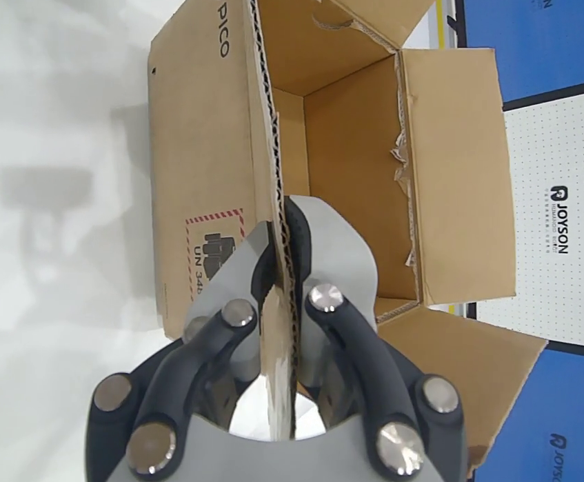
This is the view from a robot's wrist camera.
How far away does the spot at pixel [360, 346] sit from the point where this was shot?

Around 7.5cm.

camera to the spot at pixel [304, 167] distance pls

Around 48.6cm.

dist the spot at pixel [304, 167] to the spot at pixel [382, 25]?

Around 21.4cm.

Which has more distance from the camera: the spot at pixel [562, 273] or the spot at pixel [70, 387]?

The spot at pixel [562, 273].

Between the spot at pixel [494, 185] and the spot at pixel [382, 25], which is further from where the shot was taken?

The spot at pixel [494, 185].

